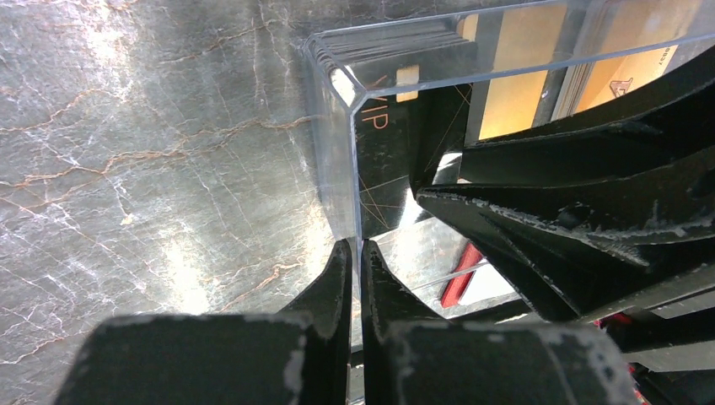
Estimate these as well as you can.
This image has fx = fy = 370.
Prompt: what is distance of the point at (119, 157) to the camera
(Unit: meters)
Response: 0.142 m

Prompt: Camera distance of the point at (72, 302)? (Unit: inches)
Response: 6.9 in

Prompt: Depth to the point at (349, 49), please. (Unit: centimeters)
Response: 12.9 cm

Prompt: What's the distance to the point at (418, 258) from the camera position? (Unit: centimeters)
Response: 25.4 cm

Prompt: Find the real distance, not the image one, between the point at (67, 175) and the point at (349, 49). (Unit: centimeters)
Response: 11.8 cm

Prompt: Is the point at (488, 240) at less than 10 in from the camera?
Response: yep

